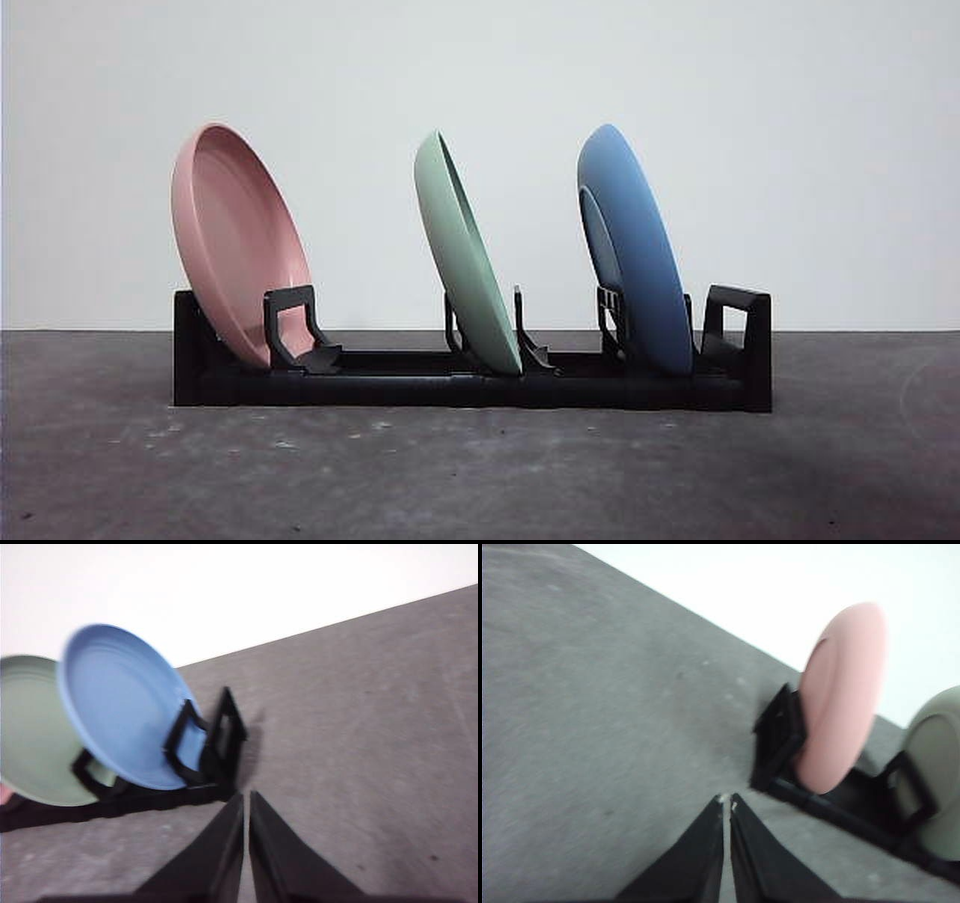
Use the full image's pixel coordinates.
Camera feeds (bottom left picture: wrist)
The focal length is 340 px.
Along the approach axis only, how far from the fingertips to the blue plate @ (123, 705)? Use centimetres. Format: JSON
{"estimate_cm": 25.8}

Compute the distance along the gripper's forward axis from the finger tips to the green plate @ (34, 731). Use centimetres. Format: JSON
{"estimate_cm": 26.6}

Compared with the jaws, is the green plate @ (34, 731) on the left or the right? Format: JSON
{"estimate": "left"}

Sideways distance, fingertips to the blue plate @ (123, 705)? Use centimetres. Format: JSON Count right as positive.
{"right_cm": -13.7}

